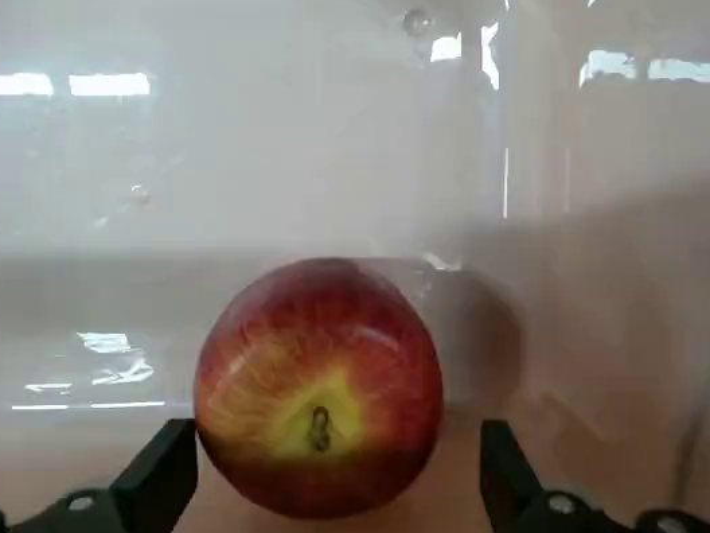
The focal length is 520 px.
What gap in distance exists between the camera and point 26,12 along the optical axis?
18.2cm

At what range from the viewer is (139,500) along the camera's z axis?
0.11 metres

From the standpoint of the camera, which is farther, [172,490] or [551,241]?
[551,241]

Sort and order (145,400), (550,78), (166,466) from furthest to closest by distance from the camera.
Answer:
(145,400) → (550,78) → (166,466)

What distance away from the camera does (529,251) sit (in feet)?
0.63

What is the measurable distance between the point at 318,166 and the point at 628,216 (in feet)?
0.38

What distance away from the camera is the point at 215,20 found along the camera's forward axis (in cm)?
18.1

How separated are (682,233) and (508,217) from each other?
0.07m

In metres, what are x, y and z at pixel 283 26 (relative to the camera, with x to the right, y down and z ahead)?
(-0.025, -0.084, 0.181)

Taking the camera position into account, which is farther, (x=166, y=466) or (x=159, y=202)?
(x=159, y=202)

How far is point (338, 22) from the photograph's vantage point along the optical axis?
18.1cm

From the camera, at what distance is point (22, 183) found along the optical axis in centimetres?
19.2

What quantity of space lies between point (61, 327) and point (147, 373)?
0.04 m

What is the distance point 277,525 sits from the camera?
21.6cm

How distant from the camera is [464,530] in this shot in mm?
214

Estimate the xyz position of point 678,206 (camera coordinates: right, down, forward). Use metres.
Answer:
(0.121, -0.022, 0.190)

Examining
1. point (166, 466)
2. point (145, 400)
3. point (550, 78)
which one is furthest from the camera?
point (145, 400)

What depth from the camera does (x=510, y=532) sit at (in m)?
0.09

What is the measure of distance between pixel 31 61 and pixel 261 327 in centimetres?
13.4

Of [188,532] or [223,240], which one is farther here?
[188,532]

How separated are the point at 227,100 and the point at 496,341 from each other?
0.438 feet

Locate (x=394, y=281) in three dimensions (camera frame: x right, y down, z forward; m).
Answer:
(0.015, 0.006, 0.196)

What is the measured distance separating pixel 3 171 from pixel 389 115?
0.14 m
